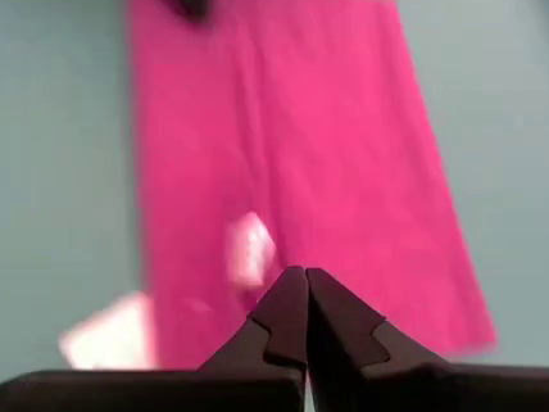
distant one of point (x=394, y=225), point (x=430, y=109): Point (x=430, y=109).
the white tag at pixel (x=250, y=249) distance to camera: 8.1 inches.
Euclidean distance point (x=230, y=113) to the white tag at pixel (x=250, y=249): 3.0 inches.
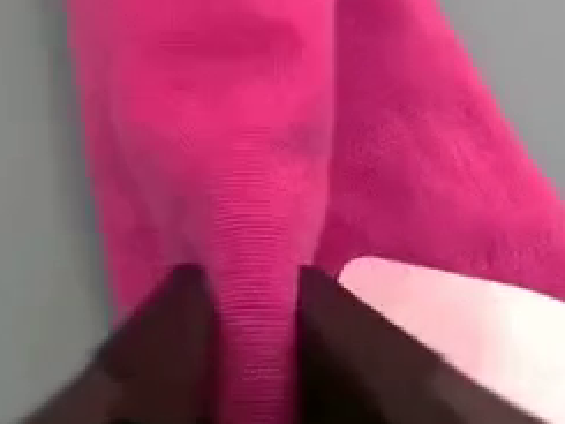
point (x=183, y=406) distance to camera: 2.7 inches.
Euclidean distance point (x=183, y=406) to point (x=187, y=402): 0.1 inches.
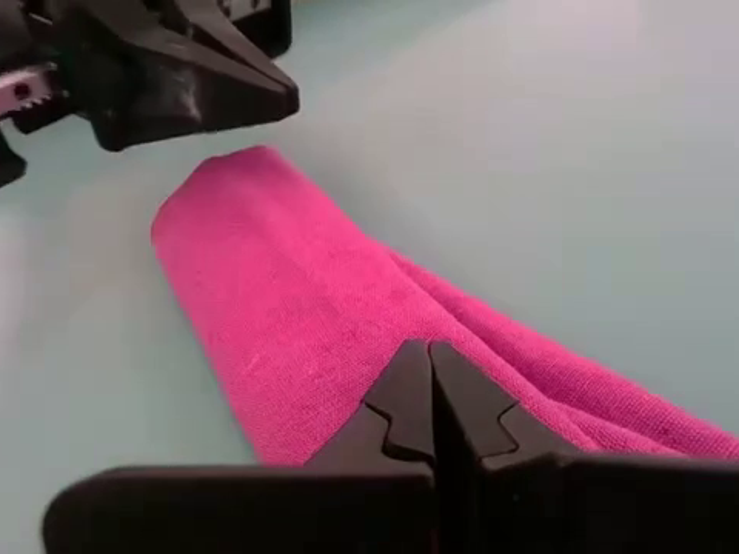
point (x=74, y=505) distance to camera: 1.4 inches.
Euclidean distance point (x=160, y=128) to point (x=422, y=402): 6.2 inches.
